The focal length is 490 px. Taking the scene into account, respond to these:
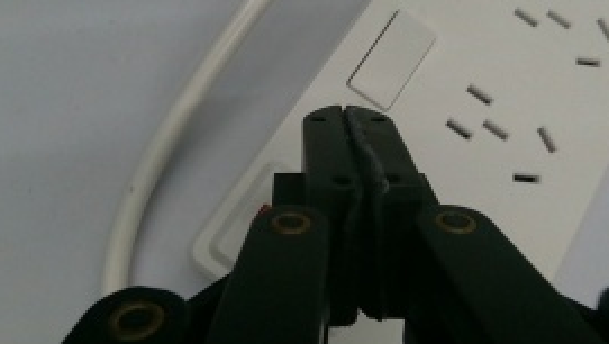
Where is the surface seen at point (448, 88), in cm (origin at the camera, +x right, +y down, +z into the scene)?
(4.2, -2.4, 13.9)

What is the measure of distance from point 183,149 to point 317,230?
9.0 centimetres

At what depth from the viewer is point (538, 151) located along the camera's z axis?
0.457 feet

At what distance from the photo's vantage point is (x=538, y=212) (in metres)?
0.136

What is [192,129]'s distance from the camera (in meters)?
0.153

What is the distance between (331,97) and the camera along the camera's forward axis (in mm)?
134

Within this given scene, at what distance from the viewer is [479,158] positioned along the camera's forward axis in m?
0.137

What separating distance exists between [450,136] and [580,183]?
4.1 centimetres

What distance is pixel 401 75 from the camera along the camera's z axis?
138mm

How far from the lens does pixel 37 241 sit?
14.2 cm

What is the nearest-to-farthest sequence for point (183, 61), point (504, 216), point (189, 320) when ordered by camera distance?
1. point (189, 320)
2. point (504, 216)
3. point (183, 61)

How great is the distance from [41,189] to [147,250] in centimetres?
3.6

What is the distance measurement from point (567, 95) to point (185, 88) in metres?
0.113

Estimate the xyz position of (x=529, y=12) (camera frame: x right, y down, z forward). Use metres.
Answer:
(0.070, -0.050, 0.147)

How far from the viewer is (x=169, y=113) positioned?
0.139m

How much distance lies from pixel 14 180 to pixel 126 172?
3.2cm

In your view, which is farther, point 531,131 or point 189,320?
point 531,131

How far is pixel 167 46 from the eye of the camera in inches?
6.17

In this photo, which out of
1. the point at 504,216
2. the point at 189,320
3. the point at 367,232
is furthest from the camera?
the point at 504,216

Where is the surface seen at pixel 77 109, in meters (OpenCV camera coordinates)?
(-0.070, -0.020, 0.150)

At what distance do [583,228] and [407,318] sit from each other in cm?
11.3

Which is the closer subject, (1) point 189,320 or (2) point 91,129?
(1) point 189,320

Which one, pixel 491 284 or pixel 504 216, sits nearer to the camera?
pixel 491 284
